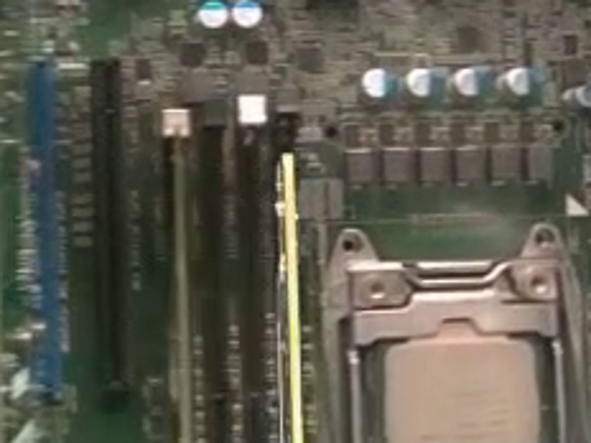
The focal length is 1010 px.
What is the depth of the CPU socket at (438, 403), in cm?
28.8
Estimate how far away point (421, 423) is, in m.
0.280
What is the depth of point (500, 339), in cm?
28.3
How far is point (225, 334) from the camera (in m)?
0.282
